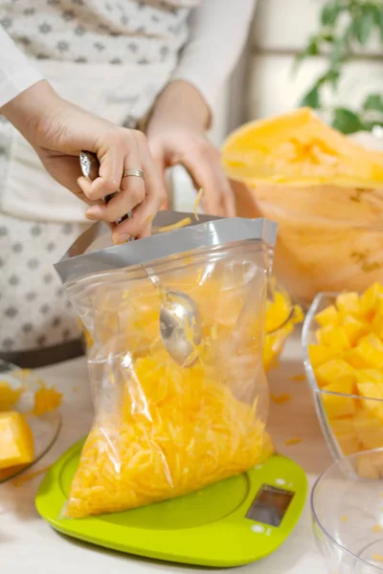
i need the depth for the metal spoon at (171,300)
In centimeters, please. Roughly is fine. 74 centimeters.
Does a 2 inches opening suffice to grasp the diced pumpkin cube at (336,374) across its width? Yes.
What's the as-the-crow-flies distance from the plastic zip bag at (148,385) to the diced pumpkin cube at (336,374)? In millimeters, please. 149 millimeters.
